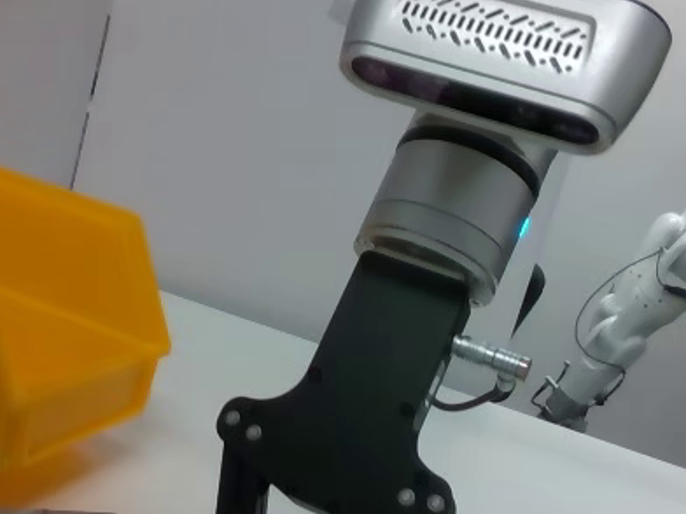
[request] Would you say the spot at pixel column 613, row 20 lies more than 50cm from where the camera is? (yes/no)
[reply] No
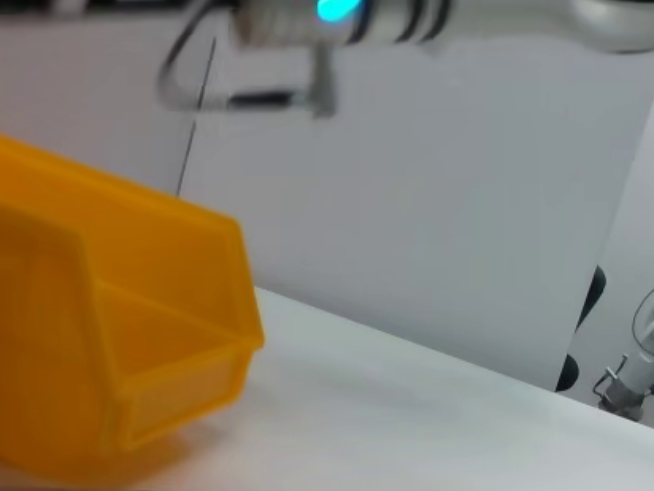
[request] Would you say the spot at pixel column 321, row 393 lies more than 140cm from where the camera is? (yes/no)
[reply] No
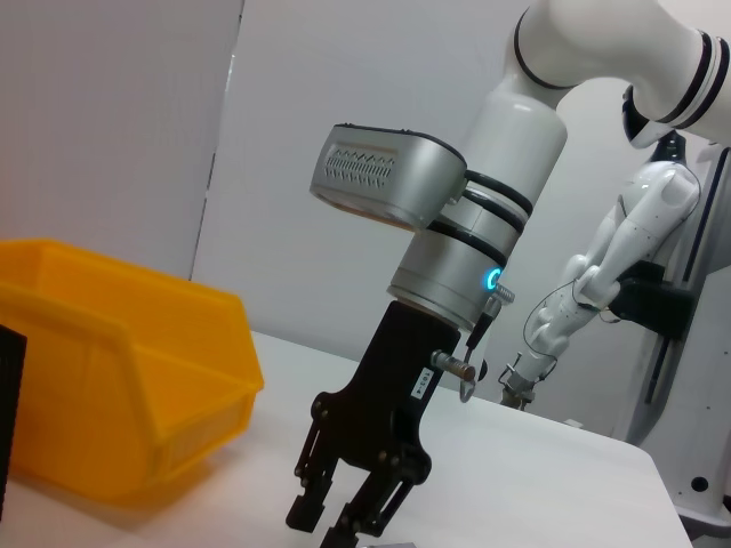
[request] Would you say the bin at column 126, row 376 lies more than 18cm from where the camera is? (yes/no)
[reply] Yes
